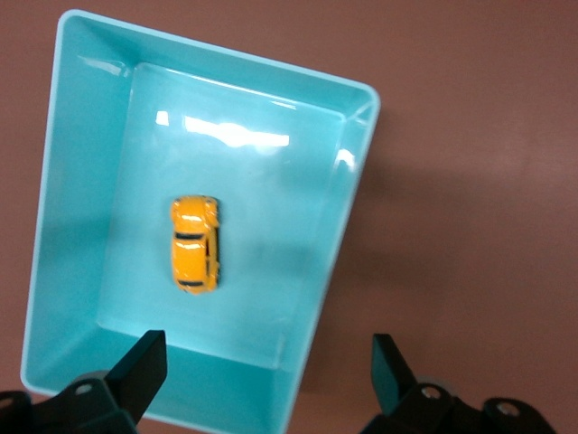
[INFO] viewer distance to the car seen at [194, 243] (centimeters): 34.8
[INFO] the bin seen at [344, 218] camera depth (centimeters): 28.4
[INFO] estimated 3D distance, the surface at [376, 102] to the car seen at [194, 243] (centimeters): 21.3
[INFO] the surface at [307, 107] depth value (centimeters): 35.5
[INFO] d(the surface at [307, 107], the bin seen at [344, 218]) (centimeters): 13.6
